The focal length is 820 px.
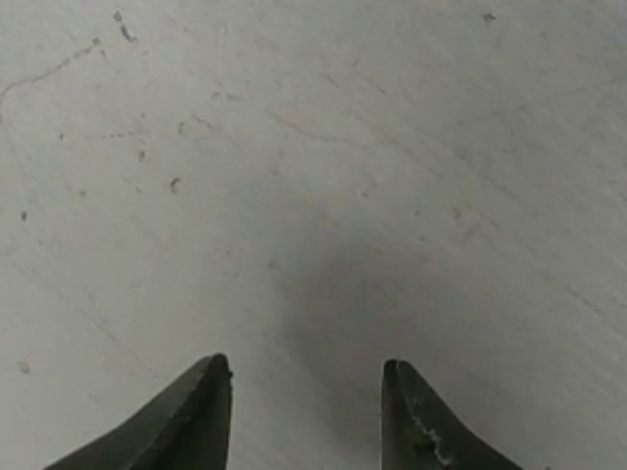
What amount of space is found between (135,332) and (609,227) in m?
0.105

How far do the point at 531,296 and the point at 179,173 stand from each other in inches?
3.01

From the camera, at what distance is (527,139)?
14.7 cm

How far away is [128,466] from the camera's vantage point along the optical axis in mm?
92

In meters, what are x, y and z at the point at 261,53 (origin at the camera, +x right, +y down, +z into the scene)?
(-0.010, -0.035, 0.162)

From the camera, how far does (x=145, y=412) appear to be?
0.378 feet

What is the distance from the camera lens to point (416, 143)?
154mm

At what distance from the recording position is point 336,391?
171 mm

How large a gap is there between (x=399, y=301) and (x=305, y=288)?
20 millimetres

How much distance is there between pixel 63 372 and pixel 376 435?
7.9 centimetres

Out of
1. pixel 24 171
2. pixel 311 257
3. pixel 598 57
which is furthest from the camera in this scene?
pixel 24 171

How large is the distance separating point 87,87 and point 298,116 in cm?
4.9

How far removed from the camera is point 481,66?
0.482 ft

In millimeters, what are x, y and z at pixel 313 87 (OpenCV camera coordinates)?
(0, -28, 159)

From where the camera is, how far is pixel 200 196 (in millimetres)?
174

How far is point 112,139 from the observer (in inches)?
7.04

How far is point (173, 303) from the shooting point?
182 millimetres

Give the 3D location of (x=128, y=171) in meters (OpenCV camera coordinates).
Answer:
(-0.040, -0.014, 0.179)

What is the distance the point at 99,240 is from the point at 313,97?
0.061 m

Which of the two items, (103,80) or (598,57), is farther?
(103,80)

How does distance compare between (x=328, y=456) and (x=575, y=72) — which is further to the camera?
(x=328, y=456)

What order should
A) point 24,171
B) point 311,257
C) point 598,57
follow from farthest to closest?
point 24,171
point 311,257
point 598,57

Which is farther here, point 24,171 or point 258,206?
point 24,171
